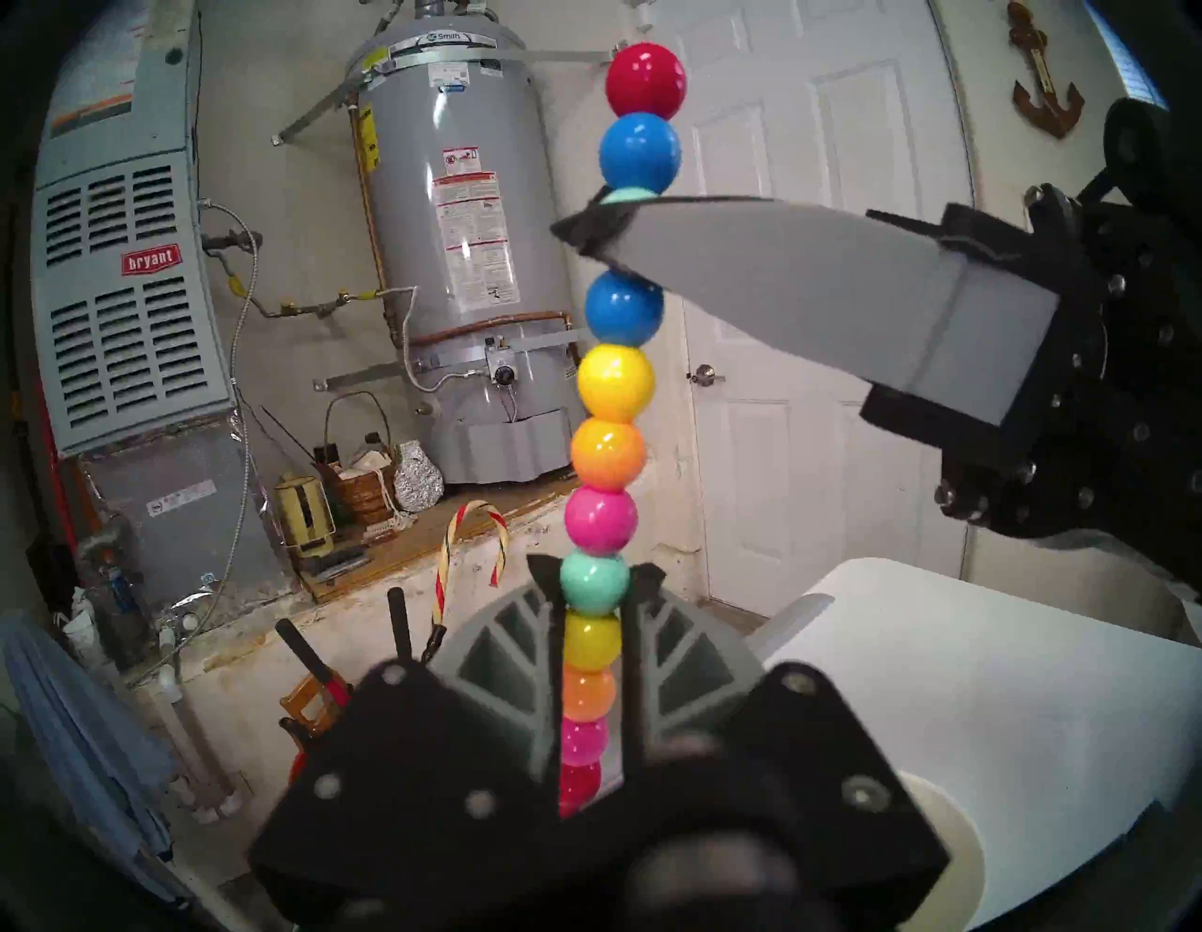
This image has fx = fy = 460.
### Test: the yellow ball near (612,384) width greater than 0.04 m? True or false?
false

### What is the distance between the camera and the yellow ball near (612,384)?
9.4 cm or so.

